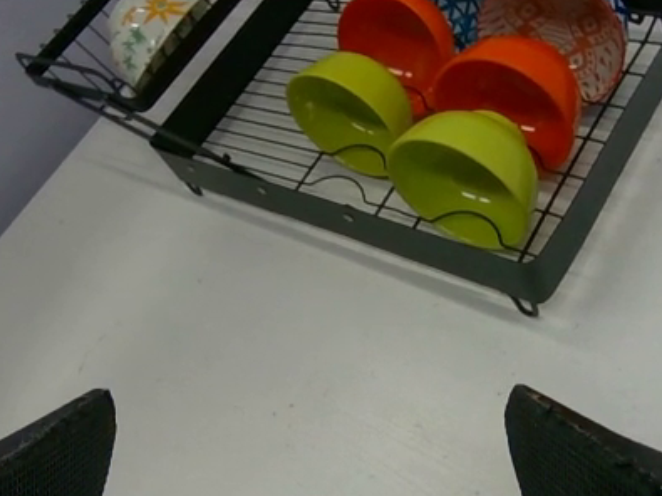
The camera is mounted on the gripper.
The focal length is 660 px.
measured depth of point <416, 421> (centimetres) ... 45
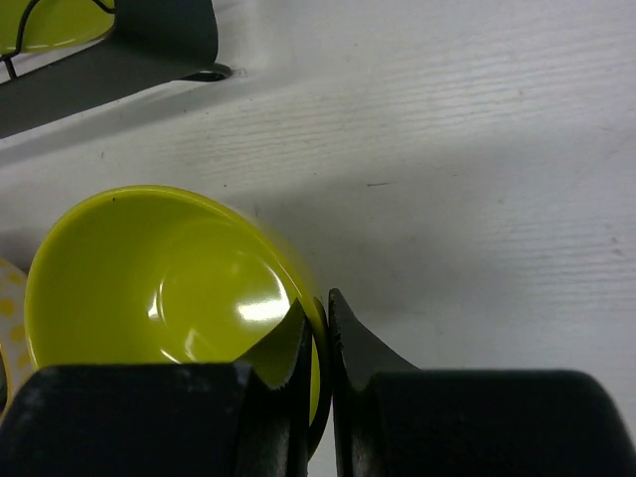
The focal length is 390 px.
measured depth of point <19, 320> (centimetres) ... 21
